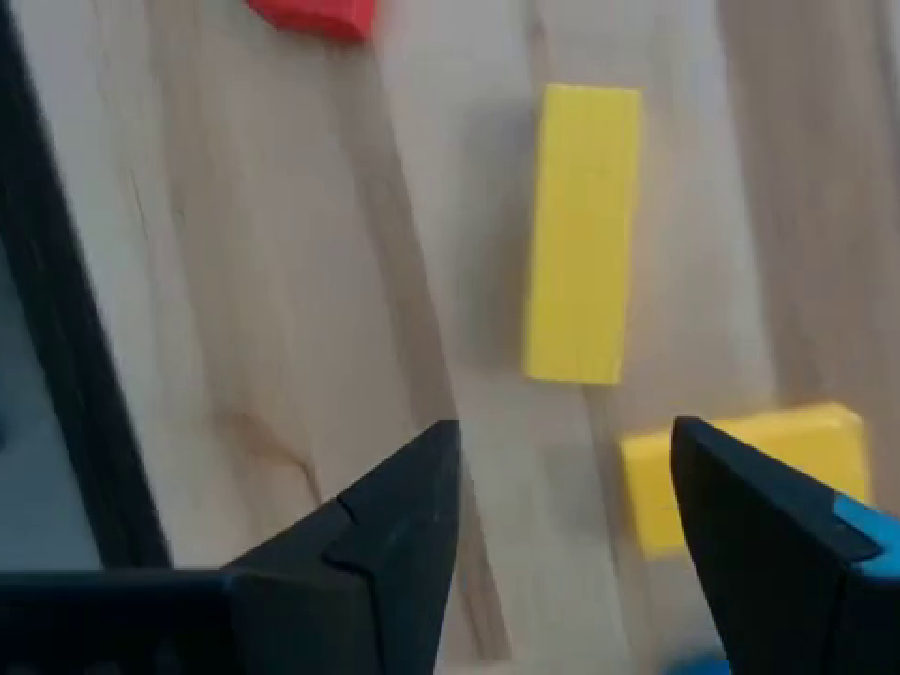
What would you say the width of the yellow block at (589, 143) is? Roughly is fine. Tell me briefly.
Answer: Edge to edge, the yellow block at (589, 143) spans 2 centimeters.
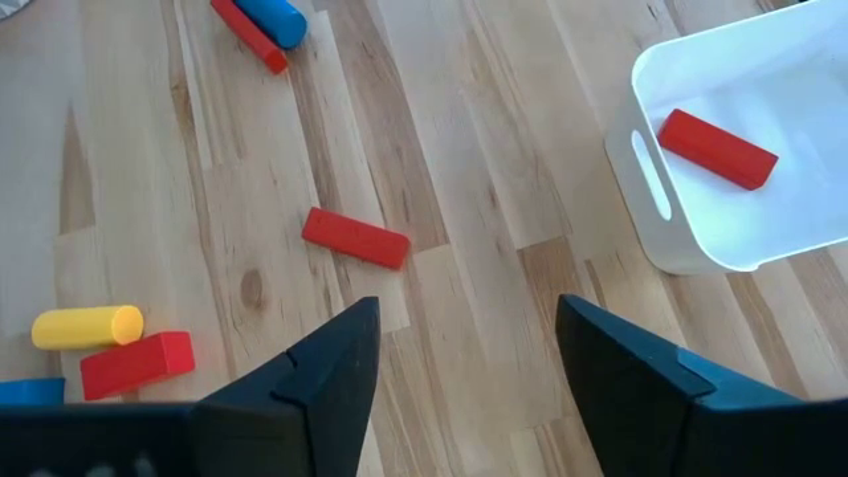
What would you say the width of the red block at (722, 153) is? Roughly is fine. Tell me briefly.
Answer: Edge to edge, the red block at (722, 153) spans 3 centimeters.
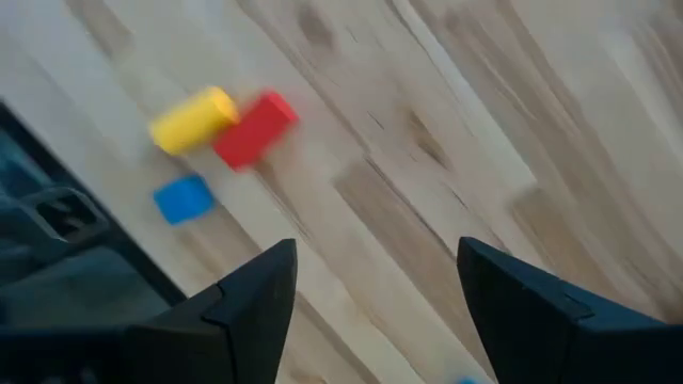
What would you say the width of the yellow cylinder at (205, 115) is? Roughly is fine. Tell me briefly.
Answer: Edge to edge, the yellow cylinder at (205, 115) spans 3 centimeters.
